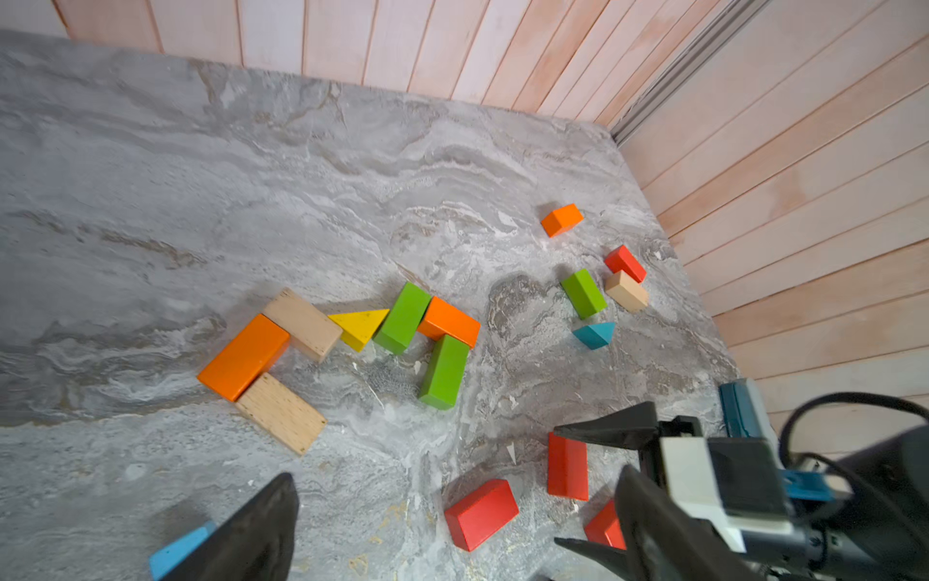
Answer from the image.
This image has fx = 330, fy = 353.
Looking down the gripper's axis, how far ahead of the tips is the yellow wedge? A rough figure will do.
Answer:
18 cm
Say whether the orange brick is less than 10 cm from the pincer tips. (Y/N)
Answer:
N
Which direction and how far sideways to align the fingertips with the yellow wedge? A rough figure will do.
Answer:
left 9 cm
